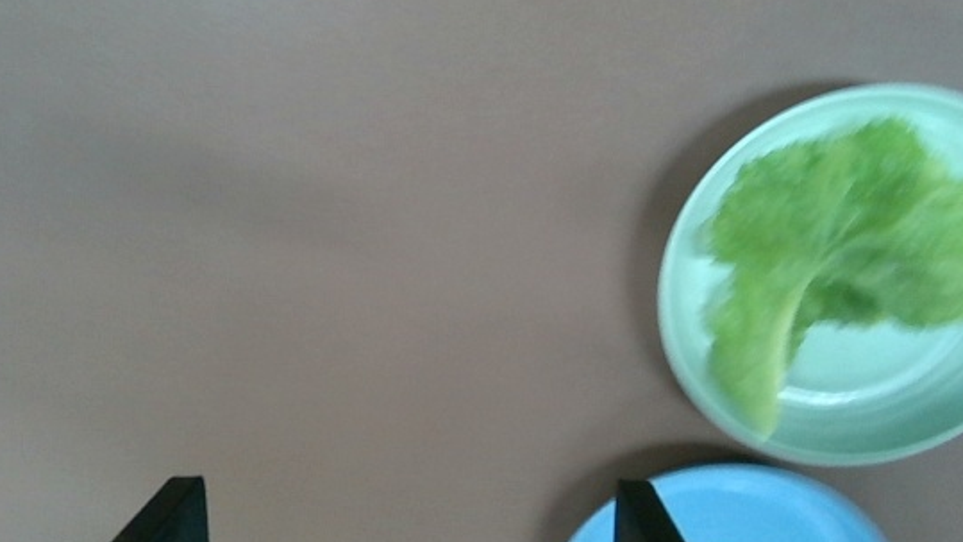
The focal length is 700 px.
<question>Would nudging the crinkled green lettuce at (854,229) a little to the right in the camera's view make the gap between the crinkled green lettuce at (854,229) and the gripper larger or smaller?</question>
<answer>Larger.</answer>
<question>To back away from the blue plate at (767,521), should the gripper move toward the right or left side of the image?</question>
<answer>Left.</answer>
